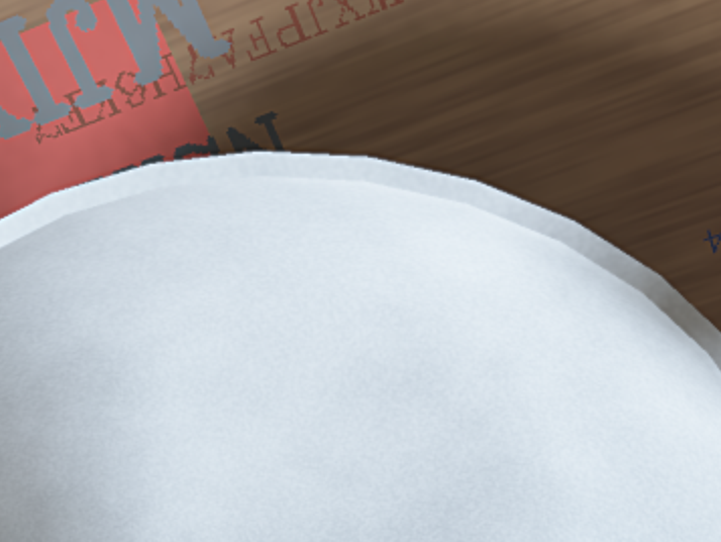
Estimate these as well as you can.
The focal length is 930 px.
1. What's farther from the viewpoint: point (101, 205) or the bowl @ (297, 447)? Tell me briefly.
That's the bowl @ (297, 447).
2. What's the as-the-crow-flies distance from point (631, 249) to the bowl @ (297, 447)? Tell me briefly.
About 64 mm apart.
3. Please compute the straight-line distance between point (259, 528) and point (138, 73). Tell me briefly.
Estimated: 82 mm.
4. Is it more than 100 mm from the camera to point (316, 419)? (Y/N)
Y.
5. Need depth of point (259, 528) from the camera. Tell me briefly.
Close to 168 mm.
